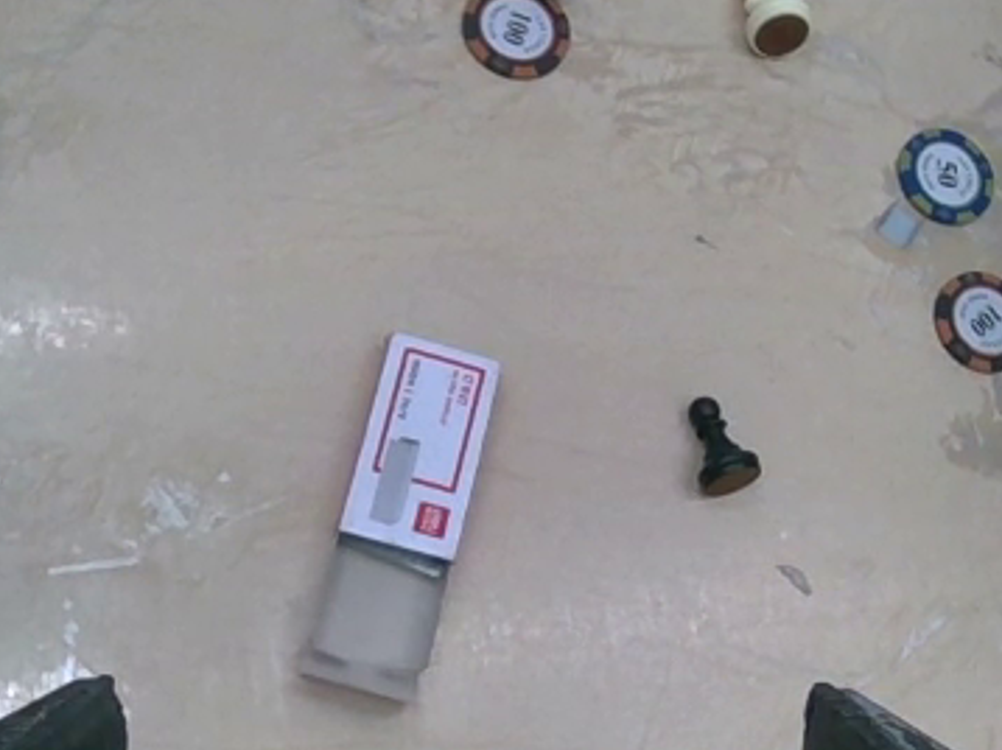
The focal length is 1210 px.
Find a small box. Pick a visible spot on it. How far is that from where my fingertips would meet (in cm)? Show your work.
Where the fingertips would meet: pixel (463, 709), depth ≈ 14.8 cm
Small box: pixel (438, 381), depth ≈ 38.2 cm
Ahead = object depth - fingertip depth = 38.2 - 14.8 = 23.4 cm
Right of the fingertips ≈ -2.1 cm
Down from the fingertips ≈ -6.5 cm
Total distance = sqrt(ahead^2 + right^2 + down^2) = sqrt(23.4^2 + (-2.1)^2 + (-6.5)^2) = 24.4 cm
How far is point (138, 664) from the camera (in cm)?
35.8
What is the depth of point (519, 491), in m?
0.396
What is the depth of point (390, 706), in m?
0.372
